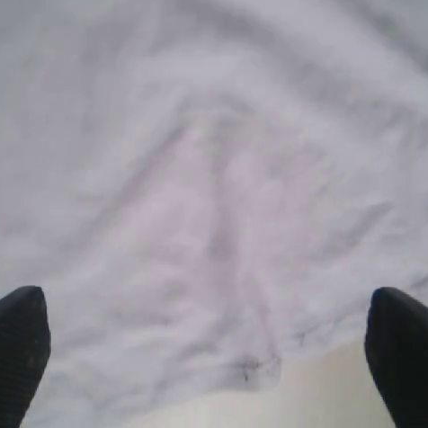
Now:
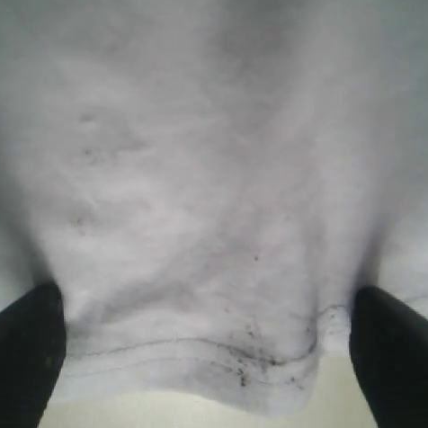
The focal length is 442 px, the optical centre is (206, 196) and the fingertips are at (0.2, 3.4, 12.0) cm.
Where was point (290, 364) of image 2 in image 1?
[265, 364]
